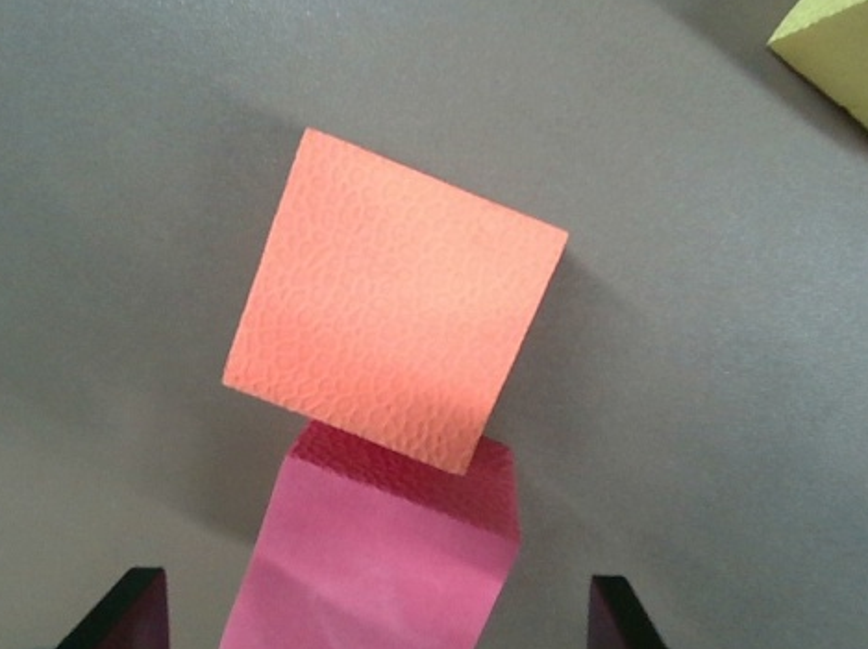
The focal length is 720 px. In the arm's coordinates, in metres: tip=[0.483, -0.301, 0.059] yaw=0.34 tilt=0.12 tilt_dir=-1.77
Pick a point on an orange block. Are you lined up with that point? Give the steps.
Orange block: at (400, 285)
Where the gripper would land: (383, 590)
Error right in the image ≈ 0.006 m
Error up in the image ≈ 0.074 m
Image right, in the arm's axes = (cos(yaw), sin(yaw)) = (cos(0.34), sin(0.34)) = (0.943, 0.333)
Image up, in the arm's axes = (-sin(yaw), cos(yaw)) = (-0.333, 0.943)
Move = error right × image right + error up × image up = 0.006 × (0.943, 0.333) + 0.074 × (-0.333, 0.943) = (-0.019, 0.072) m
Goal = tip + move = (0.483, -0.301) + (-0.019, 0.072) = (0.464, -0.229) m
Length of the move = √((-0.019)² + 0.072²) = 0.074 m
Lined up (within 0.02 m)? 0.074 ≥ 0.02, so no
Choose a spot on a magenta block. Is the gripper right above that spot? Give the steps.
Magenta block: at (384, 553)
Where the gripper would land: (383, 590)
Error right in the image ≈ 0.000 m
Error up in the image ≈ 0.009 m
Image right, in the arm's axes = (cos(yaw), sin(yaw)) = (cos(0.34), sin(0.34)) = (0.943, 0.333)
Image up, in the arm's axes = (-sin(yaw), cos(yaw)) = (-0.333, 0.943)
Move = error right × image right + error up × image up = 0.000 × (0.943, 0.333) + 0.009 × (-0.333, 0.943) = (-0.003, 0.008) m
Goal = tip + move = (0.483, -0.301) + (-0.003, 0.008) = (0.480, -0.293) m
Length of the move = √((-0.003)² + 0.008²) = 0.009 m
Lined up (within 0.02 m)? 0.009 < 0.02, so yes
